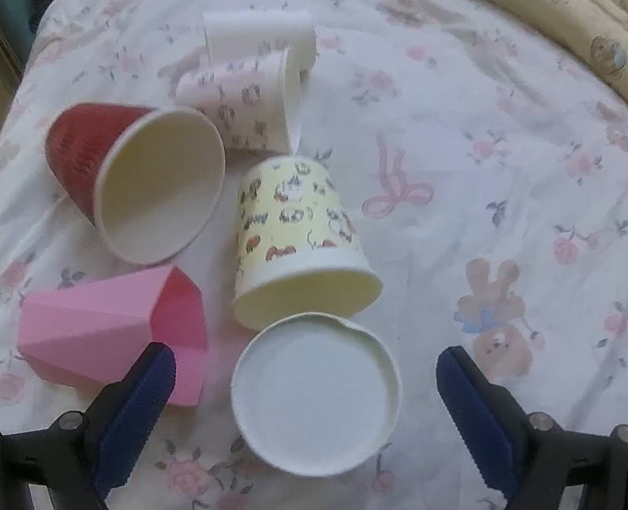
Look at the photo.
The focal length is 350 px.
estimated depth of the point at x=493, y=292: 189 mm.
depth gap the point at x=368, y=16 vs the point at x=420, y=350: 126 mm.
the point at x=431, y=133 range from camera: 238 mm.
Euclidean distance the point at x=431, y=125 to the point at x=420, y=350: 166 mm.
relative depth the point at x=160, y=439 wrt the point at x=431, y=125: -89 mm.
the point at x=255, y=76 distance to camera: 177 mm.
